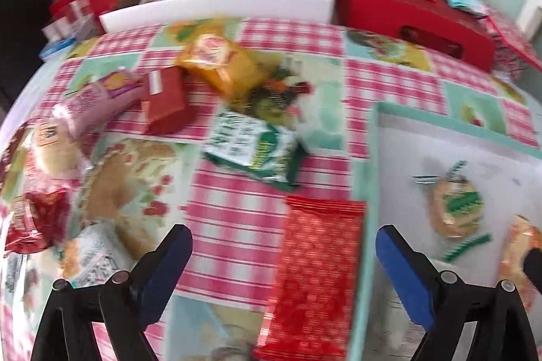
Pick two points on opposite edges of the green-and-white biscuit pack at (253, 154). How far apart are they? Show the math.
Physical size ≈ 4.1 cm
Edge pixels: (247, 173), (266, 122)
Size in the image = √((266 − 247)² + (173 − 122)²) = 54 px
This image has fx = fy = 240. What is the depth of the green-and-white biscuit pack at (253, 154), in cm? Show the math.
Depth = focal length × physical size / size in the image = 240 × 4.1 / 54 = 18.2 cm
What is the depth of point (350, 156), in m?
0.199
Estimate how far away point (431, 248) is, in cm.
15.5
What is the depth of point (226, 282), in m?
0.146
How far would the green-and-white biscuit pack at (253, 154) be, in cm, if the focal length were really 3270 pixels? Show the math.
Depth = focal length × physical size / size in the image = 3270 × 4.1 / 54 = 248.3 cm
